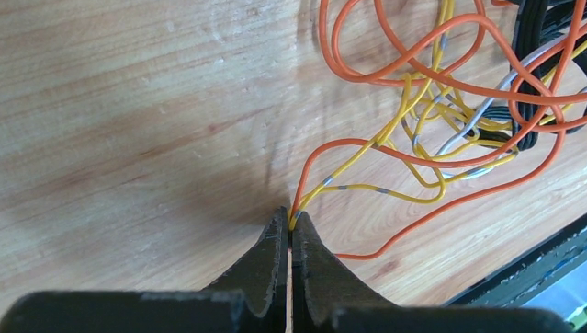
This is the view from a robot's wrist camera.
Pixel (371, 197) — depth? -> Approx. 7 inches
Pixel (91, 81) — depth? -> Approx. 3 inches
Pixel (300, 169) — depth? -> Approx. 6 inches
Pixel (209, 249) — depth? -> Approx. 6 inches
Pixel (230, 154) — depth? -> Approx. 5 inches
